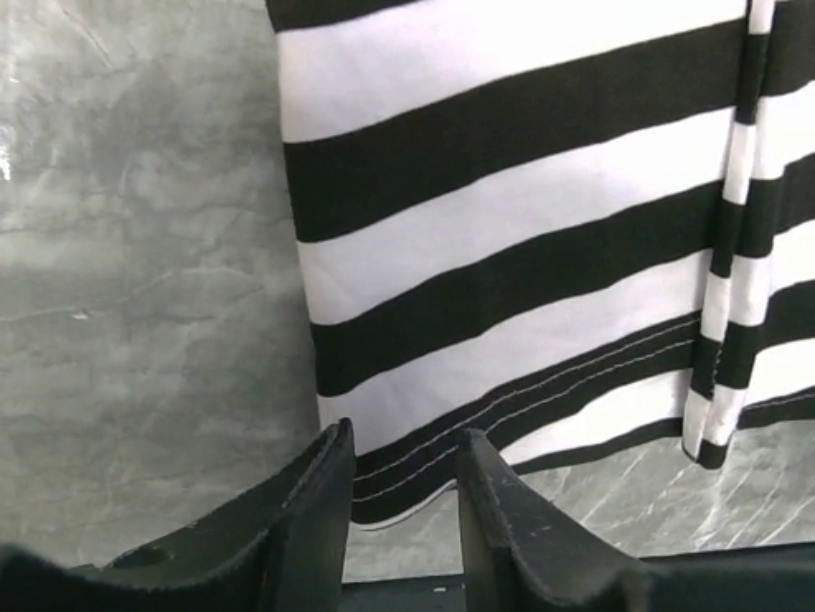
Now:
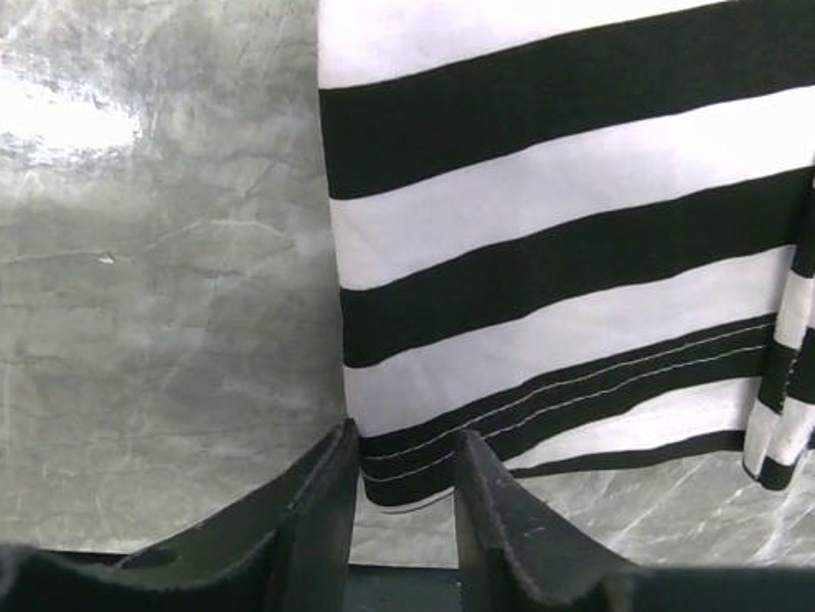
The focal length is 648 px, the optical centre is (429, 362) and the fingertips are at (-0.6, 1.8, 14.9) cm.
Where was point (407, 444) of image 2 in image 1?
[382, 463]
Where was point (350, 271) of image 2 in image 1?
[321, 308]
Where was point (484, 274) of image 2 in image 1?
[443, 299]
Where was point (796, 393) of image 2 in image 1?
[723, 380]
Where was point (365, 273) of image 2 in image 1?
[335, 308]
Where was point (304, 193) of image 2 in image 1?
[270, 238]
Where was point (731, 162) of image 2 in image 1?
[652, 181]
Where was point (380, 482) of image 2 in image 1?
[359, 502]
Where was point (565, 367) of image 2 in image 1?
[520, 376]
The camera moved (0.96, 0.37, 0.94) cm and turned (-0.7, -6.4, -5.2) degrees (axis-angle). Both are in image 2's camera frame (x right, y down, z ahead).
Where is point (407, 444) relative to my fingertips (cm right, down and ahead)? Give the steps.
Same point in image 1: (382, 463)
Lens distortion: small
Without the rotation = (382, 463) rotated by (0.7, 6.4, 5.2) degrees = (446, 453)
Shift in x = 446 - 407 = 39 px
Pixels from centre = 446 - 429 = 17 px
Depth = (focal length × move right - pixels from centre × move ahead) / shift = (648 × 0.96 - 17 × 0.94) / 39 = (622.08 - 15.98) / 39 = 606.1 / 39 = 15.5 cm
Right of the camera = (x - centre x) × depth / focal length = (407 - 429) × 15.5 / 648 = -0.5 cm
Down from the camera = (y - centre y) × depth / focal length = (444 - 362) × 15.5 / 648 = 2.0 cm
Offset = (right, down, depth) - fingertips = (-0.5, 2.0, 15.5) - (-0.6, 1.8, 14.9) = (0.1, 0.2, 0.6) cm
Between the fingers? yes
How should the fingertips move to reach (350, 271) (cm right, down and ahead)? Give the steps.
Same point in image 1: (321, 308)
Lens distortion: small
Without the rotation = (321, 308) rotated by (0.7, 6.4, 5.2) degrees = (400, 294)
Shift in x = 400 - 350 = 50 px
Pixels from centre = 400 - 429 = -29 px
Depth = (focal length × move right - pixels from centre × move ahead) / shift = (648 × 0.96 - (-29) × 0.94) / 50 = (622.08 - (-27.26)) / 50 = 649.34 / 50 = 13.0 cm
Right of the camera = (x - centre x) × depth / focal length = (350 - 429) × 13.0 / 648 = -1.6 cm
Down from the camera = (y - centre y) × depth / focal length = (271 - 362) × 13.0 / 648 = -1.8 cm
Offset = (right, down, depth) - fingertips = (-1.6, -1.8, 13.0) - (-0.6, 1.8, 14.9) = (-1.0, -3.6, -1.9) cm
Between the fingers? no
